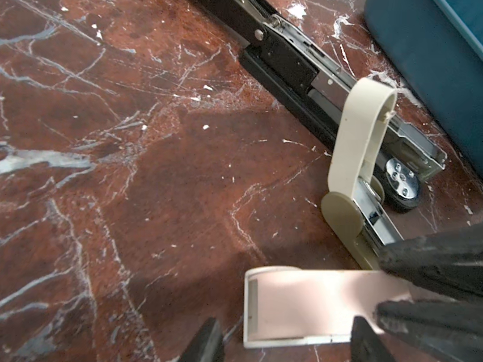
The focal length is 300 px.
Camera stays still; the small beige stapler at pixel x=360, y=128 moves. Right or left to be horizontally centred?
left
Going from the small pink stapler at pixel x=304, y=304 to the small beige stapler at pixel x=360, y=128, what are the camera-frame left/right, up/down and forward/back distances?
1.0 inches right, 2.5 inches up, 0.7 inches forward
